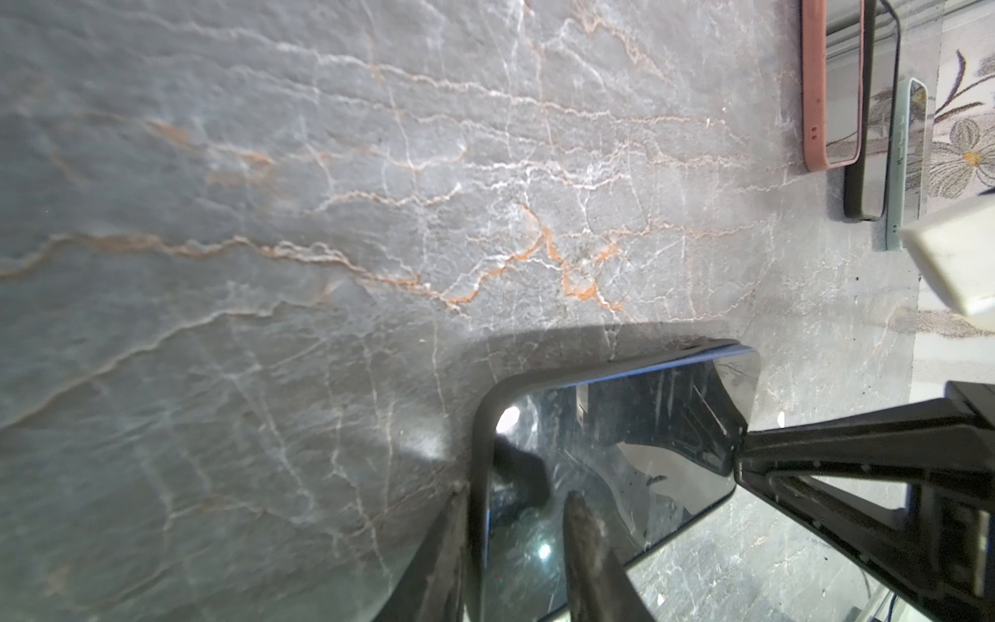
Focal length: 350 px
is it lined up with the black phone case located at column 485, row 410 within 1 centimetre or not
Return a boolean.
False
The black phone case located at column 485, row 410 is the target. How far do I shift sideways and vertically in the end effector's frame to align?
Shift 0.006 metres left and 0.021 metres up.
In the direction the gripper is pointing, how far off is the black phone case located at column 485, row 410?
Estimated 0.013 metres.
